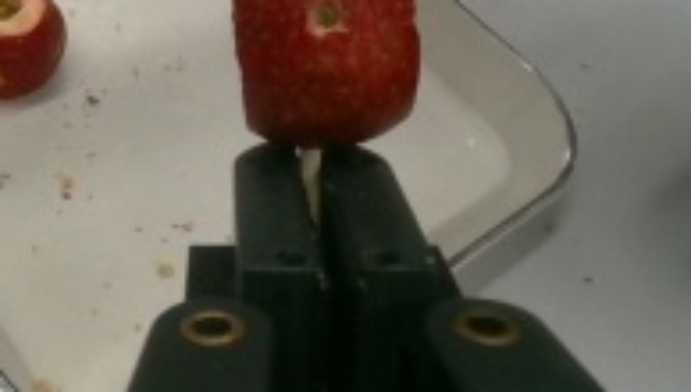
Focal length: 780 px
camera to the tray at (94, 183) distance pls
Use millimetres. approx. 164 millimetres
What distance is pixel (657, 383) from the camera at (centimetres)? approx. 18.5 centimetres
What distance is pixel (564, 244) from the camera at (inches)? approx. 7.9 inches
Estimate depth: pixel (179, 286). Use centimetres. approx. 15.7 centimetres
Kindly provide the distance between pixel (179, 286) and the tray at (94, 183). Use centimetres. approx. 3.1 centimetres
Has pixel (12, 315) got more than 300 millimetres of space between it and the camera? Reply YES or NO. NO
